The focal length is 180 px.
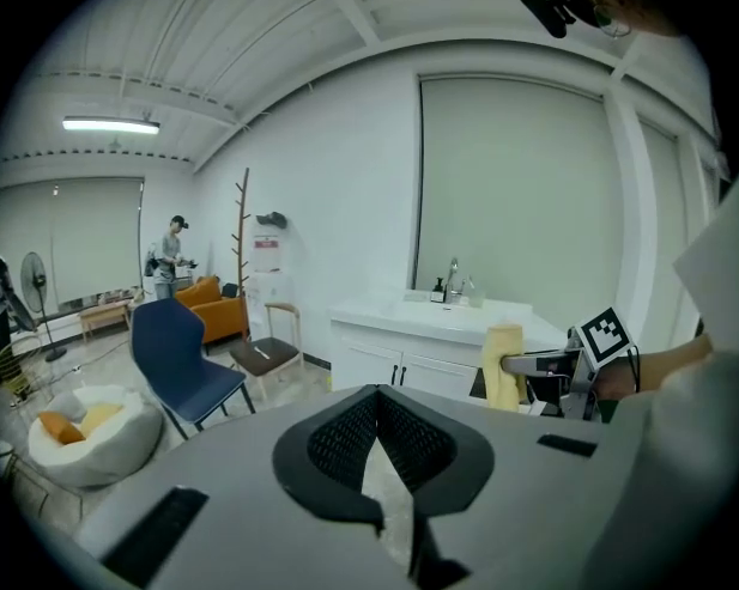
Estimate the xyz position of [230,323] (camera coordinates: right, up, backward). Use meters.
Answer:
(-1.576, -0.326, -1.759)

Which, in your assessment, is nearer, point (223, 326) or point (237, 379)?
point (237, 379)

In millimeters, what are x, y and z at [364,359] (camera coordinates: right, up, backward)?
(-22, -294, -794)

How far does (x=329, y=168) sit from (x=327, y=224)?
0.471 metres

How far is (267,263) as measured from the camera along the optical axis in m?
1.481

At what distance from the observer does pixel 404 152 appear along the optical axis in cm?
100.8

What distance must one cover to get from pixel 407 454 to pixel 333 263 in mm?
1359

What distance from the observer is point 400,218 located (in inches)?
43.08

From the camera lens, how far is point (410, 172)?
101.7 cm

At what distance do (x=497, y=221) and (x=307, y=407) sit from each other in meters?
1.334

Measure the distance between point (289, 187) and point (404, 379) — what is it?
5.873 ft

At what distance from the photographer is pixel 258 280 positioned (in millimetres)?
1362

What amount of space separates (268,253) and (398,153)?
1297mm

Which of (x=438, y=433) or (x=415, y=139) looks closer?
(x=438, y=433)

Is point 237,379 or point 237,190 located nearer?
point 237,379

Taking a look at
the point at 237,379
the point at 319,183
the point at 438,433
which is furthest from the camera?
the point at 319,183

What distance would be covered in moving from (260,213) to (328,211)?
947 millimetres

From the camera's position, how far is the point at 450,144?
98.7cm

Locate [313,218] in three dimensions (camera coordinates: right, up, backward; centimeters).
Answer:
(-46.3, 62.9, -138.5)

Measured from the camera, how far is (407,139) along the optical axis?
3.212ft

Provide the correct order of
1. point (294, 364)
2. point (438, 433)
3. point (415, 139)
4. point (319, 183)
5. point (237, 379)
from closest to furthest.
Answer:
point (438, 433)
point (237, 379)
point (415, 139)
point (319, 183)
point (294, 364)

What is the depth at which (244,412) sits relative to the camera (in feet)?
3.226

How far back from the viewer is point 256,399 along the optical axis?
111.7cm
